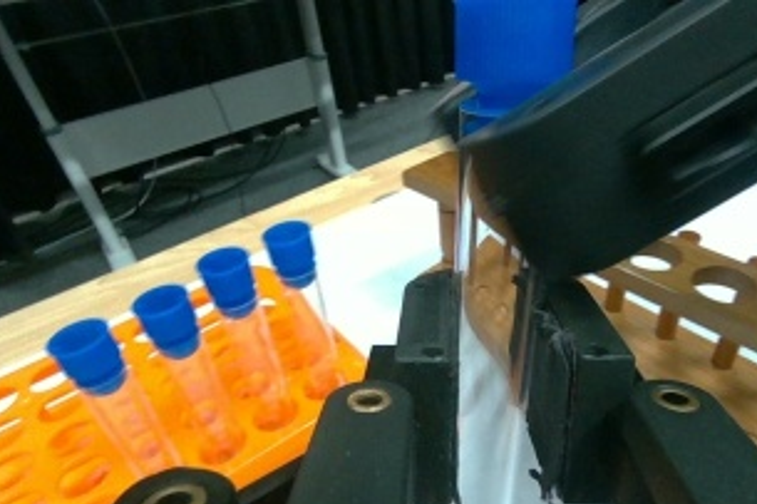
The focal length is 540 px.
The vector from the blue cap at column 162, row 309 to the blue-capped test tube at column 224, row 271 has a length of 0.021 m.
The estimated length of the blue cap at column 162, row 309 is 0.022 m.
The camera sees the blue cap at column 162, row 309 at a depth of 0.158 m.
